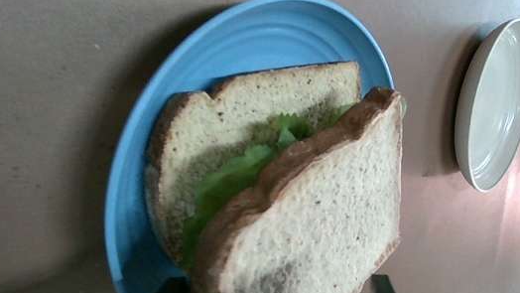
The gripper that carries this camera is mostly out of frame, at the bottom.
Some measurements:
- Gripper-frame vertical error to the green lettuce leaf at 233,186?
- Up by 4.3 cm
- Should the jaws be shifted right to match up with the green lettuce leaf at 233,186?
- No
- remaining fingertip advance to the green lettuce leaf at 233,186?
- 1.0 cm
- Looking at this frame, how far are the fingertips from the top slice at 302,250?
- 1.9 cm
